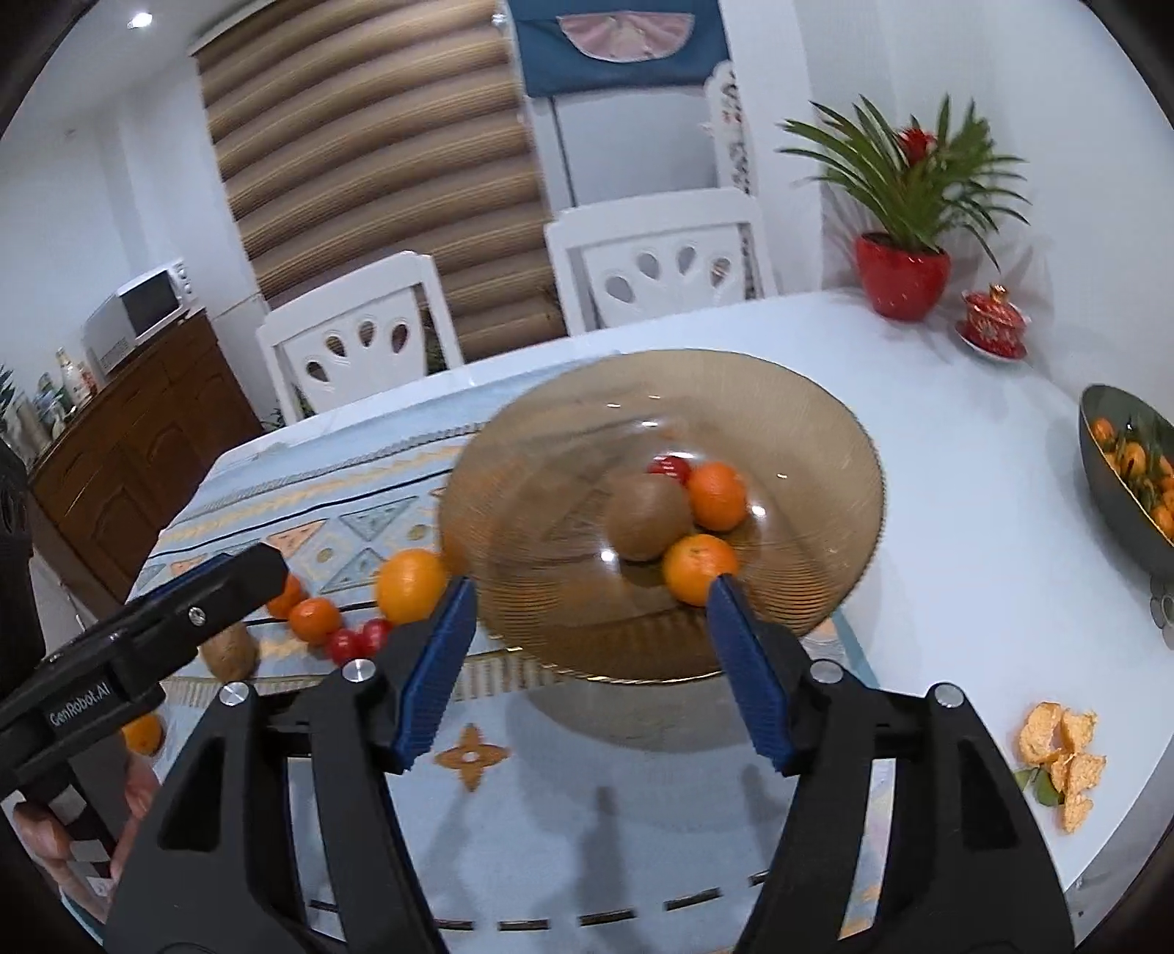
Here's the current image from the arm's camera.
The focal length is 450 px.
If the tomato at 679,475 were picked up and set down at the red potted plant, it would have traveled across the image to the right.
compared to the small red fruit at 344,647, the kiwi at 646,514 is more to the right in this shot.
Vertical direction in the photo, the small red fruit at 344,647 to the tomato at 679,475: up.
